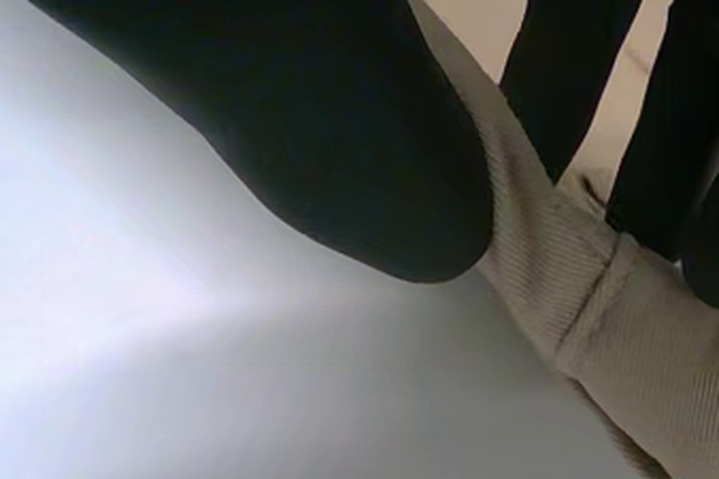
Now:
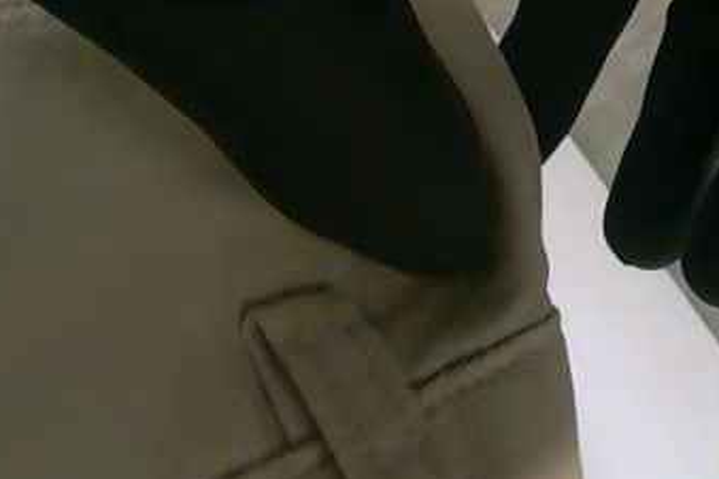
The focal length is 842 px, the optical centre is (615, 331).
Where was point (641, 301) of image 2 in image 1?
out of view
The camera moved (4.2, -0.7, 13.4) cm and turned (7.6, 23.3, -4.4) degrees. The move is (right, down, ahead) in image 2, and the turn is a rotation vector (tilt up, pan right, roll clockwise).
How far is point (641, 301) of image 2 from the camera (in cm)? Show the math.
Same point in image 1: out of view, so can't triangulate
Depth ≈ 47.7 cm
